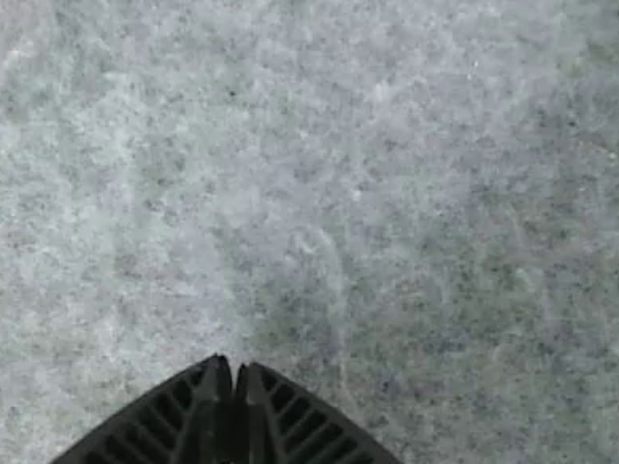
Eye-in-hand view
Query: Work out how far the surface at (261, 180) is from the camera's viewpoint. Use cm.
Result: Approximately 14.5 cm.
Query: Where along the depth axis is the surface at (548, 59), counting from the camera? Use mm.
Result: Approximately 147 mm.
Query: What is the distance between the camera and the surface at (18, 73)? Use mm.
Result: Approximately 152 mm.
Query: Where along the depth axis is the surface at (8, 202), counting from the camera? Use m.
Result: Approximately 0.147 m.
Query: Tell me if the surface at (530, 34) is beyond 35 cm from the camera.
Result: No.
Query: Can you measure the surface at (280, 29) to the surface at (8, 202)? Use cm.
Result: Approximately 6.6 cm.
